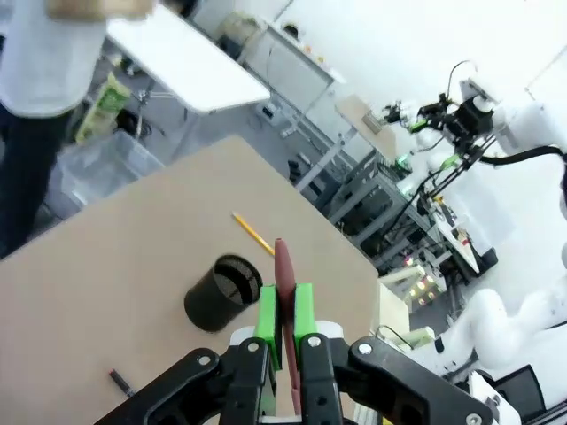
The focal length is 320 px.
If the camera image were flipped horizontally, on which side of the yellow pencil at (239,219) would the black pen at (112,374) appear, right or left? right
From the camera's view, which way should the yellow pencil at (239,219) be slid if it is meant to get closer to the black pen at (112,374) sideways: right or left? left
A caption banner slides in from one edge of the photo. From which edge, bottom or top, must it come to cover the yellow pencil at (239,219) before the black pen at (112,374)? top
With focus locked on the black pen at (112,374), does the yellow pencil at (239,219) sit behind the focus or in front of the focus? behind the focus
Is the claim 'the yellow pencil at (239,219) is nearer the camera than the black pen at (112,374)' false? yes
